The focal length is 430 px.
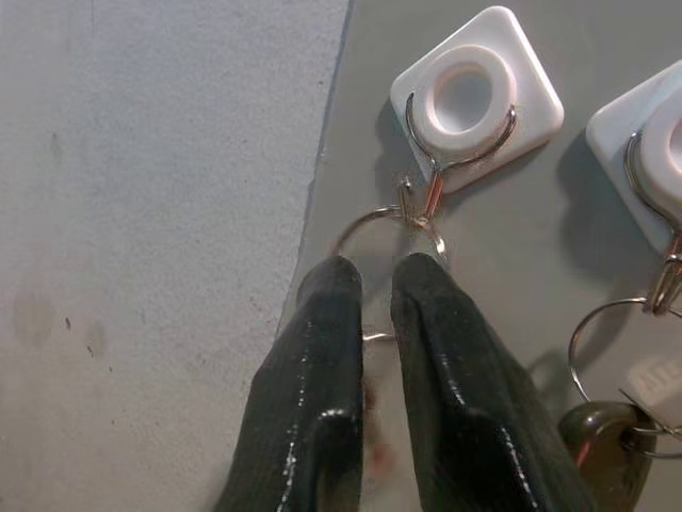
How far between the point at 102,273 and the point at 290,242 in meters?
0.162

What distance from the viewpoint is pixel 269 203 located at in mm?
183

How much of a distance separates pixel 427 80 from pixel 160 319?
0.187m

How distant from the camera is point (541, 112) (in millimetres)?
111

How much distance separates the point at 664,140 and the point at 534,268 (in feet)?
0.138

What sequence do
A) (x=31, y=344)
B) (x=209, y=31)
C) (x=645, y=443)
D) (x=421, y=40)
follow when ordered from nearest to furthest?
(x=645, y=443) < (x=421, y=40) < (x=209, y=31) < (x=31, y=344)

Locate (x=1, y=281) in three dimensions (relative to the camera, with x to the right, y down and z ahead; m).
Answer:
(-0.303, 0.026, 0.385)

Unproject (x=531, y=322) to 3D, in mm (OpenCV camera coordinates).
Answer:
(53, 20, 119)

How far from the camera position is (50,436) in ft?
1.080

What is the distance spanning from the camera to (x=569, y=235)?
114 mm

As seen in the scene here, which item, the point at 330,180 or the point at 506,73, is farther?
the point at 330,180

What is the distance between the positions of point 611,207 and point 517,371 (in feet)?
0.217

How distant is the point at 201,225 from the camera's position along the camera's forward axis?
8.29 inches

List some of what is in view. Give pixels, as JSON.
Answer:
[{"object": "silver key ring", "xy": [367, 217]}]

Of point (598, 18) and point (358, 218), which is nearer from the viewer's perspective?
point (598, 18)

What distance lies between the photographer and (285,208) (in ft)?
0.583

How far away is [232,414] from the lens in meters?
0.201

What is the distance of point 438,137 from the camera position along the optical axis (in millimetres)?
121
